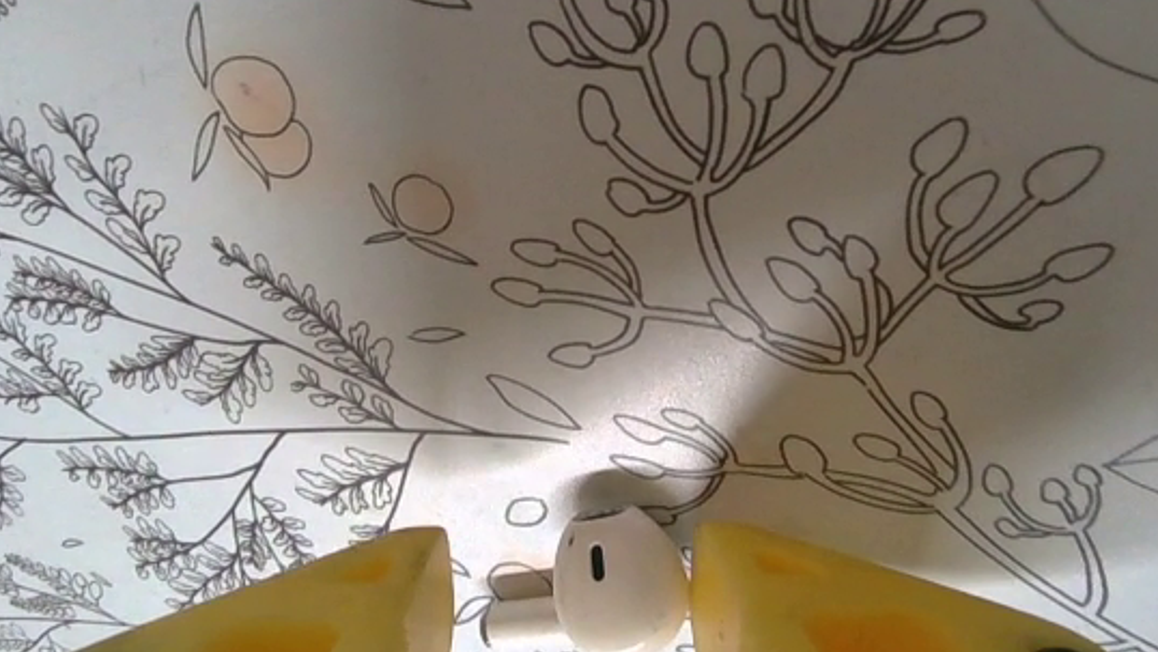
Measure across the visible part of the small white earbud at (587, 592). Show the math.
Real size: about 1.6 cm
Endpoints: (581, 650), (596, 513)
Size in the image = sqrt((596 - 581)^2 + (650 - 513)^2) = 138 px
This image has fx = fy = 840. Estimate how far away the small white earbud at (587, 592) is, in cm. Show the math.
Depth = focal length * real size / size in the image = 840 * 1.6 / 138 = 9.7 cm
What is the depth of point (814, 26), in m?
0.068
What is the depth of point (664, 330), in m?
0.085
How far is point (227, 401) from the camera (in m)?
0.108
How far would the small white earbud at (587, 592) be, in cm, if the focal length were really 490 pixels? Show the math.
Depth = focal length * real size / size in the image = 490 * 1.6 / 138 = 5.7 cm
